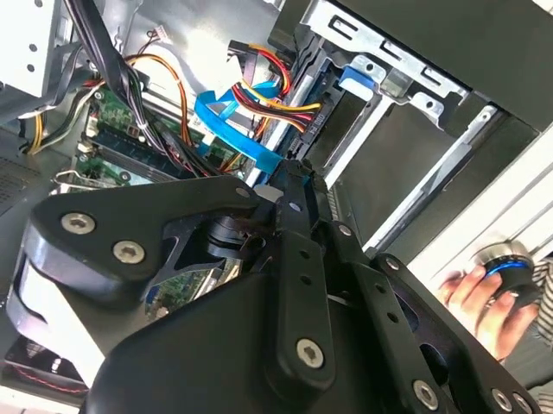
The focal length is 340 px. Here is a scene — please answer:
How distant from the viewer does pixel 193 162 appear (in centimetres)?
27.9

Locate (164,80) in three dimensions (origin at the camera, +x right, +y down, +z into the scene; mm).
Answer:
(-101, -115, 313)

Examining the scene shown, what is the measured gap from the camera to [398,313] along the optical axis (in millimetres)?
86

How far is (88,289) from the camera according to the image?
0.065m

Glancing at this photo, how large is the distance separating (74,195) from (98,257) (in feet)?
0.063

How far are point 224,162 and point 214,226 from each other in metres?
0.200

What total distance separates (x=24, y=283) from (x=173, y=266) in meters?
0.035

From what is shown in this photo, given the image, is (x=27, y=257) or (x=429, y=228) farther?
(x=429, y=228)

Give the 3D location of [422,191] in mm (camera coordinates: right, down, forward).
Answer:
(79, -7, 183)

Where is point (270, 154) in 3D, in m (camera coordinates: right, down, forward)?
(-0.002, -0.025, 0.167)

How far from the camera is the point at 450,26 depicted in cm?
13.4

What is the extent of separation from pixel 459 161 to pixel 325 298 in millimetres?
129

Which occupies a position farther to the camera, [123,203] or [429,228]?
[429,228]

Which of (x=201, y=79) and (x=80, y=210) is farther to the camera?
(x=201, y=79)

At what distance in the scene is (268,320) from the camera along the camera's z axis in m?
0.072

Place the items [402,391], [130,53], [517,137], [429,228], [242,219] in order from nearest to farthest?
[402,391] → [242,219] → [517,137] → [429,228] → [130,53]

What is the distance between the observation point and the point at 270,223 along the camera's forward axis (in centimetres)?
11.1

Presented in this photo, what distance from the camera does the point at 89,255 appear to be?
6.5 cm

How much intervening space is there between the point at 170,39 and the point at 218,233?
10.10 inches

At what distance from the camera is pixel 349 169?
0.343 metres

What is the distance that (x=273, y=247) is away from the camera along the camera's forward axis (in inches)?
3.73

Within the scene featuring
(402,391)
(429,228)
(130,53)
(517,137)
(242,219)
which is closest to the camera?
(402,391)

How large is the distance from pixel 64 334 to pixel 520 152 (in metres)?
0.191
